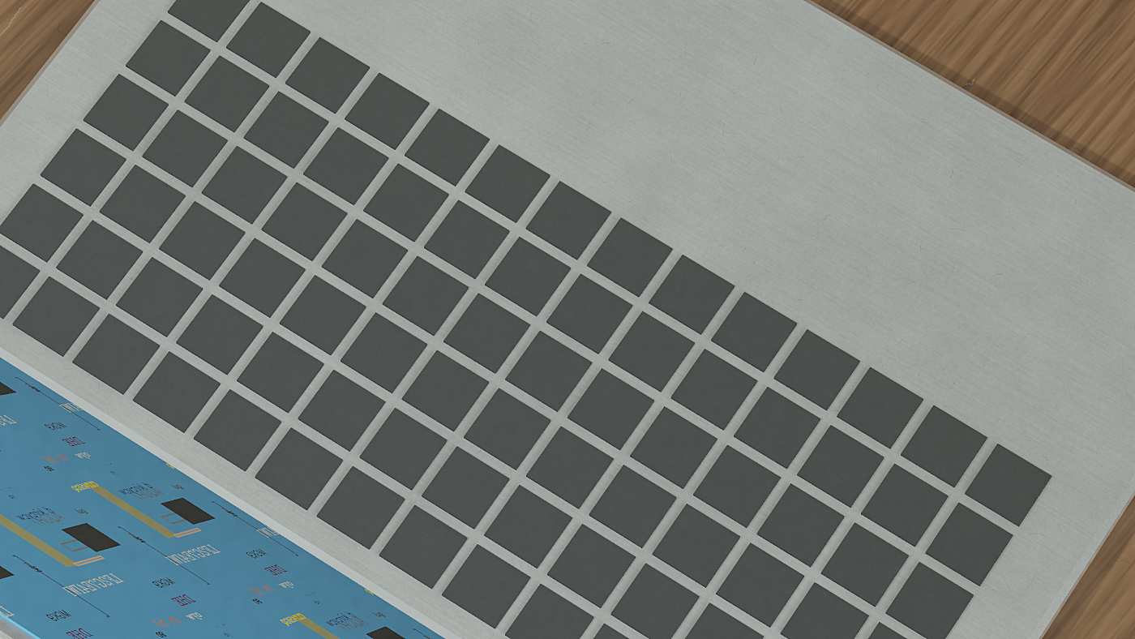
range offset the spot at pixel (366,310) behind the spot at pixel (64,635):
184 millimeters
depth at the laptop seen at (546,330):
1062 millimeters
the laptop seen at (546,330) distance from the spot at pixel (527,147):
52 millimeters
